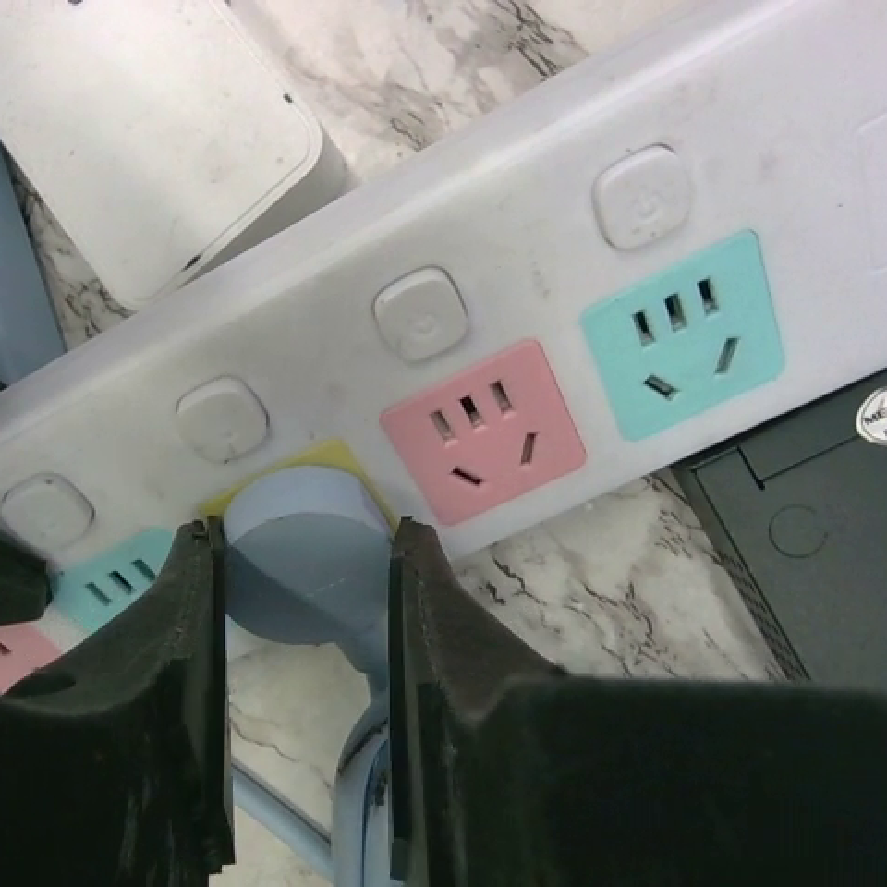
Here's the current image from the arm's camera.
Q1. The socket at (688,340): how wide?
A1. about 33 millimeters

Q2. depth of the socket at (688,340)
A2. about 136 millimeters

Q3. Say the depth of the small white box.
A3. about 183 millimeters

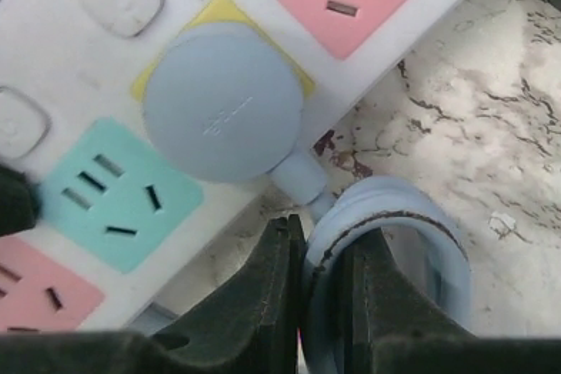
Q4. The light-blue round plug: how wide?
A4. about 33 millimeters

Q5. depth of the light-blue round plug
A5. about 121 millimeters

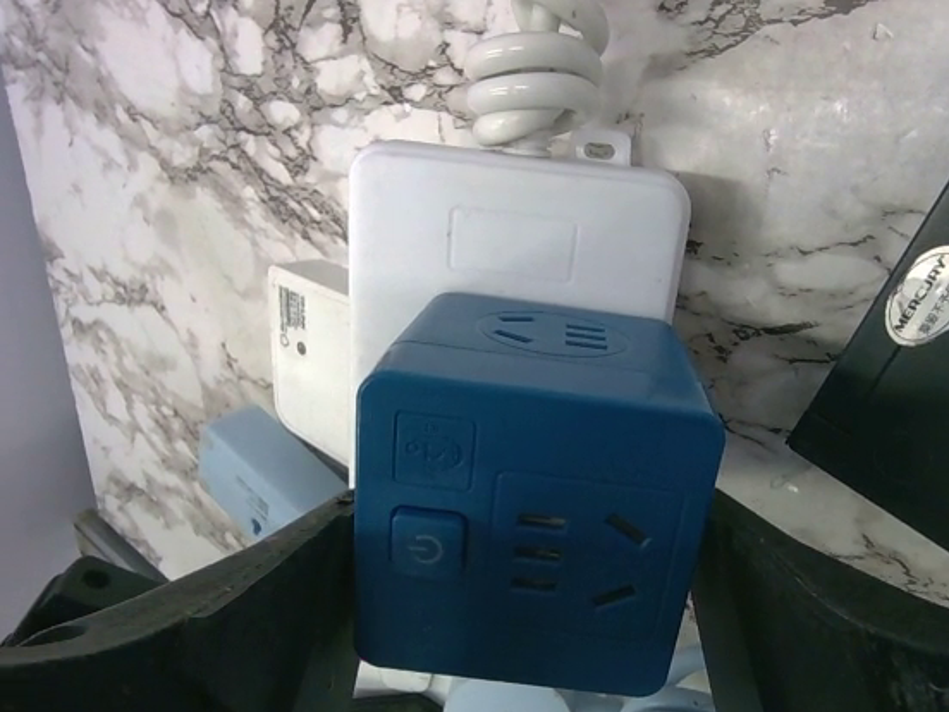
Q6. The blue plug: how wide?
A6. about 58 millimeters

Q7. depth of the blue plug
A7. about 108 millimeters

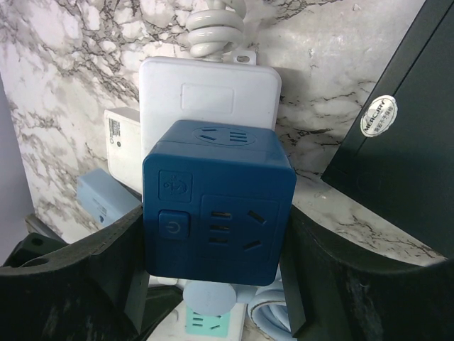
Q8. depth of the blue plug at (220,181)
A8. about 108 millimeters

